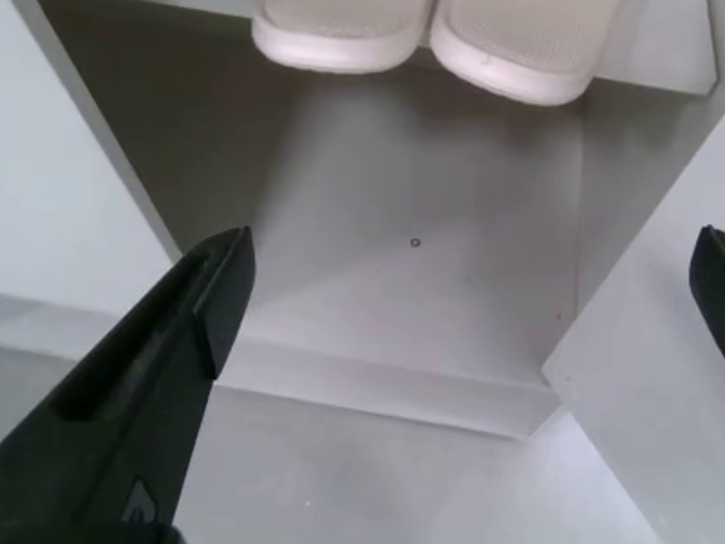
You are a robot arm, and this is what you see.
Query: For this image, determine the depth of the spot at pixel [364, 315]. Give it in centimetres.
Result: 49.5 cm
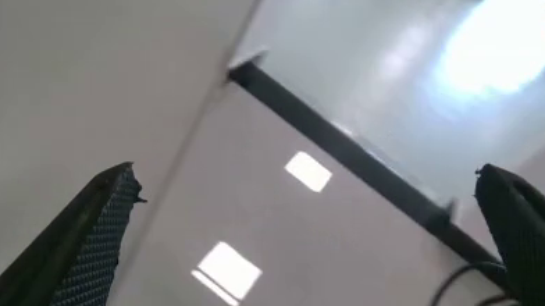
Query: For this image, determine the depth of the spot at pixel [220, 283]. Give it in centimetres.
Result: 116.3 cm
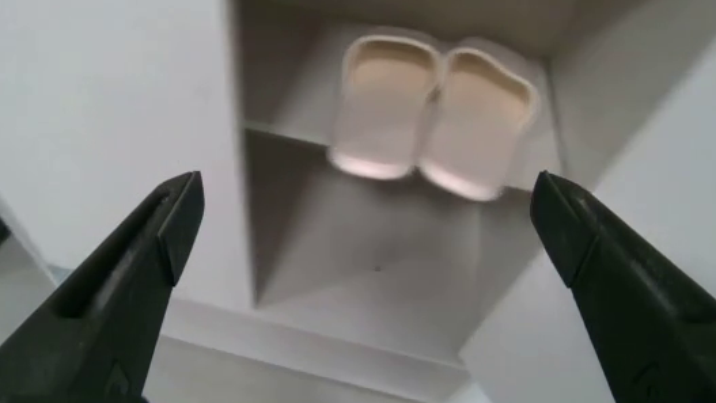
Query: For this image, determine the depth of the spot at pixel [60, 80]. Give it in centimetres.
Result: 30.9 cm
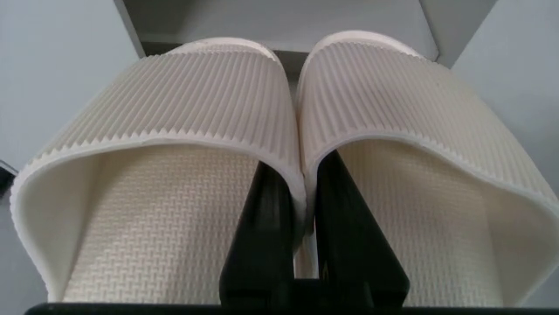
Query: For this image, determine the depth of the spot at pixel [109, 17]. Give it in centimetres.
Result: 20.4 cm
